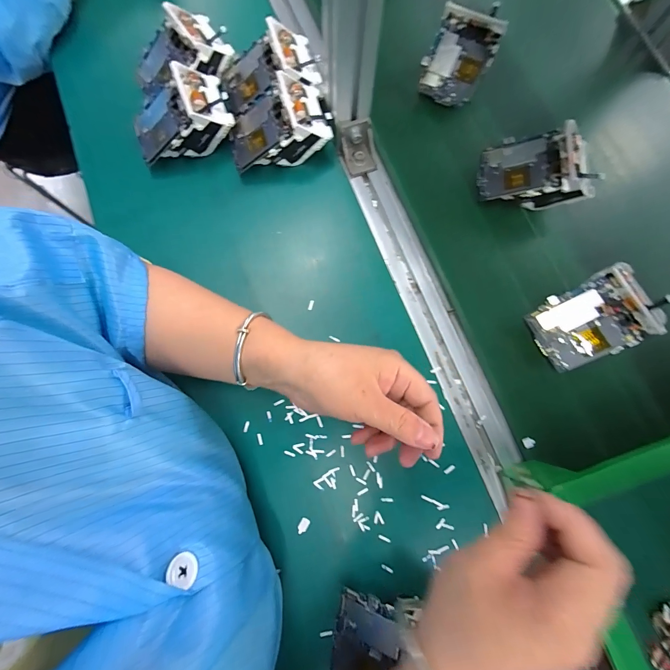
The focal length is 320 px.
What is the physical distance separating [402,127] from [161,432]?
1.469 ft

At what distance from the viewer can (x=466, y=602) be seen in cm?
18.1

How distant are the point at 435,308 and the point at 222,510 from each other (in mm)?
280

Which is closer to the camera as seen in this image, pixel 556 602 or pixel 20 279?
pixel 556 602

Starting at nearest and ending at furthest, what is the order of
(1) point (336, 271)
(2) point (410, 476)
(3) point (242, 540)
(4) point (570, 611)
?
1. (4) point (570, 611)
2. (3) point (242, 540)
3. (2) point (410, 476)
4. (1) point (336, 271)

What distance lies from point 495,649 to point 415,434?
0.108 m

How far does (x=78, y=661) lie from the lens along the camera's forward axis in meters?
0.141

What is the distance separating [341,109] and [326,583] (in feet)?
1.677

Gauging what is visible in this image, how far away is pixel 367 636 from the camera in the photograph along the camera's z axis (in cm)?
28.2

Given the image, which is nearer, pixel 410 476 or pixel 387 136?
pixel 410 476

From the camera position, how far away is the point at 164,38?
38.3 cm

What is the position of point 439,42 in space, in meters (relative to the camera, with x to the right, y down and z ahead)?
(0.126, -0.352, 0.391)

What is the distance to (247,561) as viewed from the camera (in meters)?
0.232

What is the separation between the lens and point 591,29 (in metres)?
0.829

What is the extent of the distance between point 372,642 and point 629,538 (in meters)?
0.220

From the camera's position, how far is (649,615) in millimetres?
230

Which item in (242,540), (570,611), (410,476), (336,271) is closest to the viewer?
(570,611)

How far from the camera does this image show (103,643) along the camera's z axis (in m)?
0.149

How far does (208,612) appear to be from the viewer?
19.2 centimetres

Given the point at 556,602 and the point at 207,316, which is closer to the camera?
the point at 556,602

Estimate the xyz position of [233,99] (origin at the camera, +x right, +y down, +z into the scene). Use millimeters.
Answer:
(-122, -283, 391)

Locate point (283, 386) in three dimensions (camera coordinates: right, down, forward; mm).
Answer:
(-39, 39, 246)

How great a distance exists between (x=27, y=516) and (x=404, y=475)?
0.287 metres
